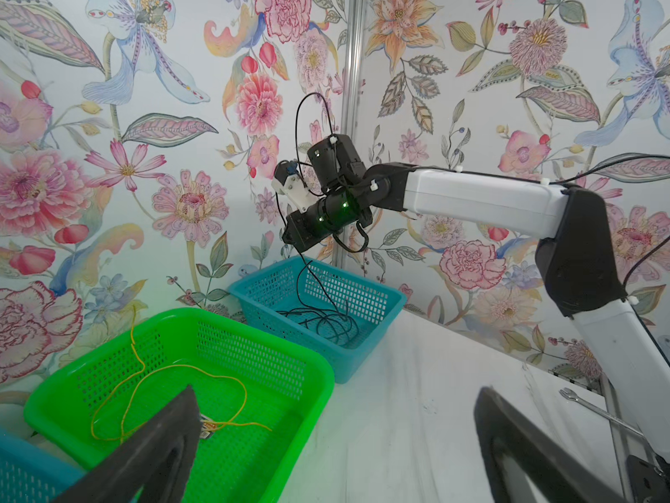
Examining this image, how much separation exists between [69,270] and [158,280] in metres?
0.13

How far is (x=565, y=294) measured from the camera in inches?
12.36

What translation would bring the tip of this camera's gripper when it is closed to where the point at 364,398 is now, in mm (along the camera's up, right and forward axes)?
(-207, 55, 434)

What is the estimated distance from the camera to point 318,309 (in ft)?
2.52

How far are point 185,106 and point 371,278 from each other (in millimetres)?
682

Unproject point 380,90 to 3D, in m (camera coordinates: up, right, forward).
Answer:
(0.428, 0.128, 0.789)

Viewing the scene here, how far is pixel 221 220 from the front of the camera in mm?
615

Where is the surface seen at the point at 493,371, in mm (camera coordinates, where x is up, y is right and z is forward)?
(-244, 346, 617)

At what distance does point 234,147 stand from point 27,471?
0.53 metres

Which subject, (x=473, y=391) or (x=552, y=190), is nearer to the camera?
(x=552, y=190)

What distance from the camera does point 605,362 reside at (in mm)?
327

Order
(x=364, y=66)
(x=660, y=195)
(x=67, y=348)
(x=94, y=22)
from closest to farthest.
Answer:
(x=94, y=22), (x=67, y=348), (x=660, y=195), (x=364, y=66)

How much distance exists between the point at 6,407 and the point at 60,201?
0.29 m

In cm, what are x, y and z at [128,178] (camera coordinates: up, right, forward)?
(11.1, -33.5, 45.9)

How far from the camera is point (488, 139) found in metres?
0.66

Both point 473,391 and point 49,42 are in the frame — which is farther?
point 473,391

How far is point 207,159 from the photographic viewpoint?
0.56m

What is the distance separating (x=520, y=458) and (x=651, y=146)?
729 mm

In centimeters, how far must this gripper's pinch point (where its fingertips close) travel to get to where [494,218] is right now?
32.6

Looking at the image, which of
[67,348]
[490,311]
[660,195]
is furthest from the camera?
[490,311]

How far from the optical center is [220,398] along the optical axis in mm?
501

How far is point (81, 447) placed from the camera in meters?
0.32

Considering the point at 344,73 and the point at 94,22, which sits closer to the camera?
the point at 94,22

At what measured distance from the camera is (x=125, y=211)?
0.47 meters

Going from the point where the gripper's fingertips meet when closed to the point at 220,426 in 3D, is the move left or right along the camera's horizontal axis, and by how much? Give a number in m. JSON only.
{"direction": "left", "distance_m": 0.183}

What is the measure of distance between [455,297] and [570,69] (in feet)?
1.77

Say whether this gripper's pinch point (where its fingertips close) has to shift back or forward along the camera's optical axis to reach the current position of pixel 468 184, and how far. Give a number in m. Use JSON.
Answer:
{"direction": "forward", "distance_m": 0.251}
